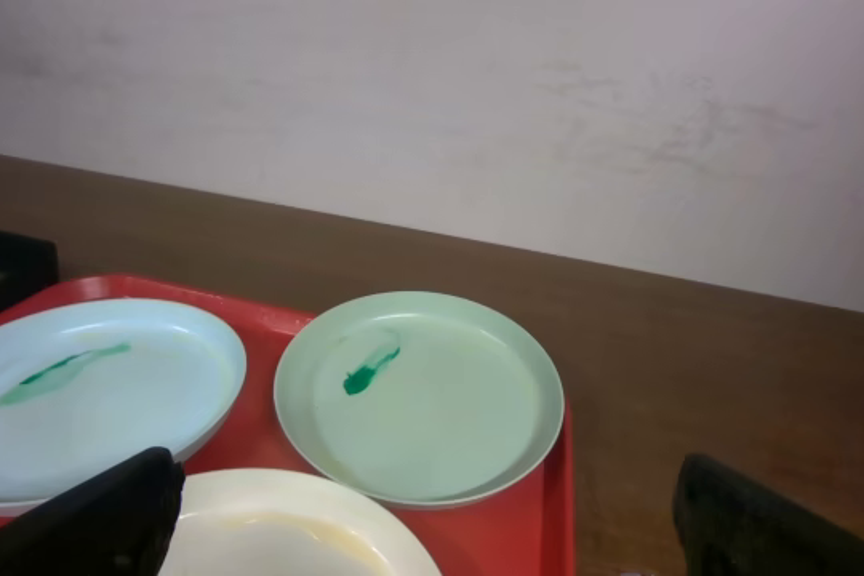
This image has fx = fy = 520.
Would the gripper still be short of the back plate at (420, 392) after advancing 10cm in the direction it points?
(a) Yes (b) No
(a)
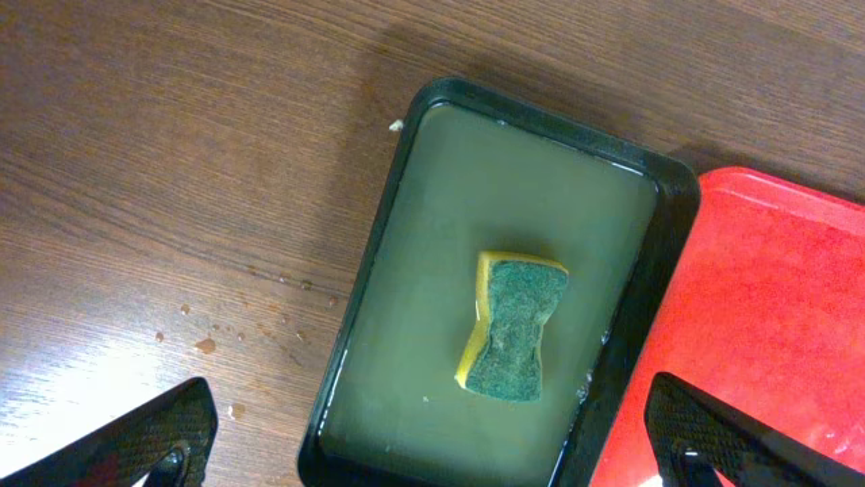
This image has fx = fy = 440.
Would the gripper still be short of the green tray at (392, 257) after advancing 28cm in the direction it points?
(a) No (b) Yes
(a)
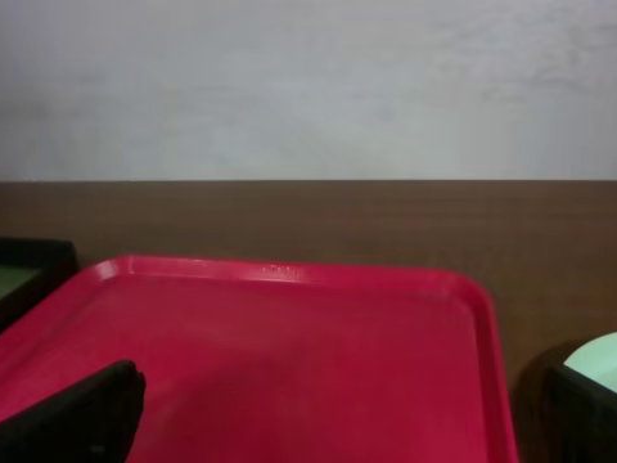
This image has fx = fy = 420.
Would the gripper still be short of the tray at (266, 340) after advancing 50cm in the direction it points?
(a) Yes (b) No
(b)
